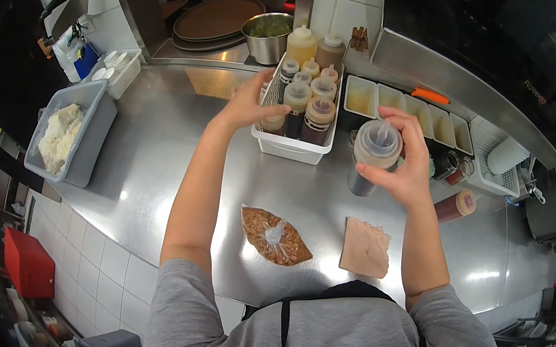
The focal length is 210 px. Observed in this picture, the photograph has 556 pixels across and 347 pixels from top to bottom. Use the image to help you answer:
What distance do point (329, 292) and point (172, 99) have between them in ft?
2.451

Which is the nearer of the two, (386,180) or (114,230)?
(386,180)

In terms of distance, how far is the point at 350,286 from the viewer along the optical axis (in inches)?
10.83

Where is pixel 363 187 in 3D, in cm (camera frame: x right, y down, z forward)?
(15.1, 2.5, 35.6)

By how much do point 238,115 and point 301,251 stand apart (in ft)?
0.956

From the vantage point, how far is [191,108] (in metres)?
0.653

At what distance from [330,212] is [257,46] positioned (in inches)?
21.15

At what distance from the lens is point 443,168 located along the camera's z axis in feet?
1.589

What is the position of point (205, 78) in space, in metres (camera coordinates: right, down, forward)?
(-0.255, -0.327, 0.660)

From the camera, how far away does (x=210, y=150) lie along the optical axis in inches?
11.83

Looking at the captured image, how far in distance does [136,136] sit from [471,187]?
114.8 cm

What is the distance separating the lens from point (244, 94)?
0.328 m

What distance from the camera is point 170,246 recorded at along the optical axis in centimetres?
26.2

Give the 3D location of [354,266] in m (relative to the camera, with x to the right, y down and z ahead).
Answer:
(0.169, 0.211, 0.426)

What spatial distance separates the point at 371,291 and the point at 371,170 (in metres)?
0.189

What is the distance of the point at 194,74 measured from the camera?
2.190ft

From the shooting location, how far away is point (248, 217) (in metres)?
0.449

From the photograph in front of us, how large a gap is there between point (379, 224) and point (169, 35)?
3.556 ft

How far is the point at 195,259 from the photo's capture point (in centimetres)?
26.7
